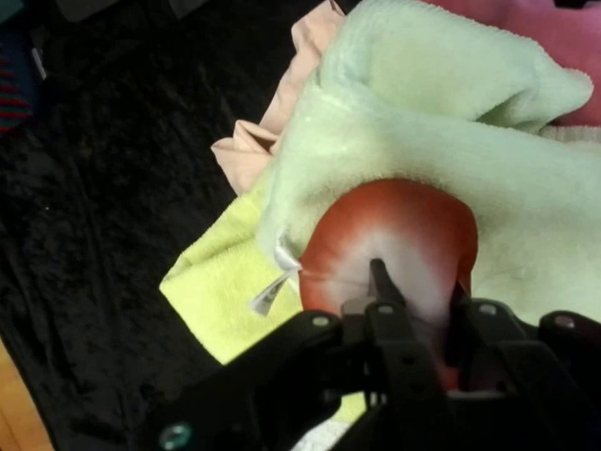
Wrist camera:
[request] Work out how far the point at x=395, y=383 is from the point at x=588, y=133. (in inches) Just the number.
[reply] 8.0
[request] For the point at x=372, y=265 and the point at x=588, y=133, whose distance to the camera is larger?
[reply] point at x=588, y=133
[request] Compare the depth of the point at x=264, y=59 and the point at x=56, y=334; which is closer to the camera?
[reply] point at x=264, y=59
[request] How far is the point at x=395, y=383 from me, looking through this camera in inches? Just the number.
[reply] 3.5
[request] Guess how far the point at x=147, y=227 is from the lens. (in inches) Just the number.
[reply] 16.5
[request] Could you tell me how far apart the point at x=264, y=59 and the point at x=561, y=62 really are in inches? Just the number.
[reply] 8.4
